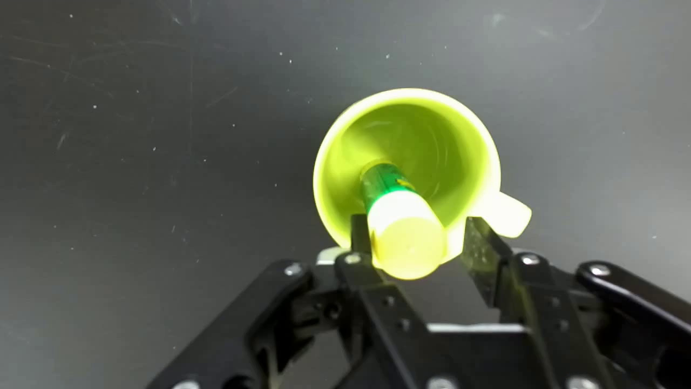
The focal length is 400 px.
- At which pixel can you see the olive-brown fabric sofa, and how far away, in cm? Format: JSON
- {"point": null, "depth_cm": null}
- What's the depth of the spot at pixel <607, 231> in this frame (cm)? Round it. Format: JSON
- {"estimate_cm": 29}
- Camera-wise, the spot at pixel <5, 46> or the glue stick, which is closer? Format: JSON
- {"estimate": "glue stick"}
